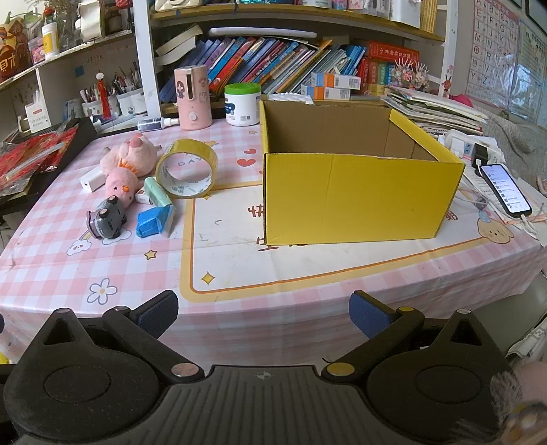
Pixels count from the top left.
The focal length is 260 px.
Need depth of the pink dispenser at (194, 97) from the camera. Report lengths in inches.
22.6 inches
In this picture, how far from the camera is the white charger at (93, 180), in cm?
40.7 centimeters
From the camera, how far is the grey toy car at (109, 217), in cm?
30.4 centimeters
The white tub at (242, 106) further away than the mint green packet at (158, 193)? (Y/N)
Y
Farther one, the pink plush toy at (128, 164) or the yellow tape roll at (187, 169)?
the yellow tape roll
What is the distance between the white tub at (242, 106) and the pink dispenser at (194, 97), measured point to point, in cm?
12.2 centimeters
